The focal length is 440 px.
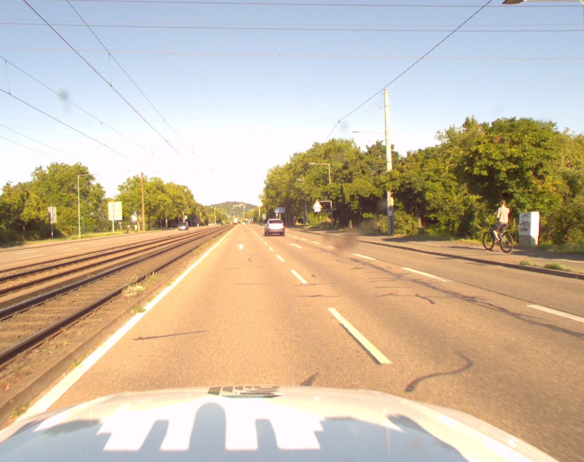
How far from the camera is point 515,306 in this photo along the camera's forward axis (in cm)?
791

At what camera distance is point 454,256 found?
17.7 m

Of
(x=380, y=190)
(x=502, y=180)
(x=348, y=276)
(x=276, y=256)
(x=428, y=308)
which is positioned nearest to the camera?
(x=428, y=308)

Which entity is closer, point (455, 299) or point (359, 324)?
point (359, 324)

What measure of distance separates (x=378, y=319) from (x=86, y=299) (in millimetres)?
6386

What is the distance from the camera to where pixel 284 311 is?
7.50m

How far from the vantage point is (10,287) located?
1144 cm

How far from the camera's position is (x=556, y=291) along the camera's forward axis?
9.55 m

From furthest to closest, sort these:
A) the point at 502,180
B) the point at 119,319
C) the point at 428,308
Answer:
the point at 502,180 → the point at 428,308 → the point at 119,319

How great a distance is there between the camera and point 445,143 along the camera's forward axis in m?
31.3

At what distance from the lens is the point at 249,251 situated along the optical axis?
2225cm

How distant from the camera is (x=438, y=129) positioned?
30695mm

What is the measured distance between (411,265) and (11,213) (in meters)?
43.5

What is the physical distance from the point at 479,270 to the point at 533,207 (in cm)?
983

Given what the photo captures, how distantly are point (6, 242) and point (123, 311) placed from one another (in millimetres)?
38243

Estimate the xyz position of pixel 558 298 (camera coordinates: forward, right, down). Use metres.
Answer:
(8.66, 4.76, 1.20)

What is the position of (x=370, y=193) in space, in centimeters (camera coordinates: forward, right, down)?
(3802, 639, -312)

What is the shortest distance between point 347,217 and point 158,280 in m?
47.0

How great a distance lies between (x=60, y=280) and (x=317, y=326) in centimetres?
838

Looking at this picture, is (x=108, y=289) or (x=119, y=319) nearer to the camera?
(x=119, y=319)

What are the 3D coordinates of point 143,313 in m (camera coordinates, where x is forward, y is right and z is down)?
(7.13, -2.52, 1.37)

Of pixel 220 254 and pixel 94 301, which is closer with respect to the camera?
pixel 94 301

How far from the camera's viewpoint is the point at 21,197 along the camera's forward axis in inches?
1675
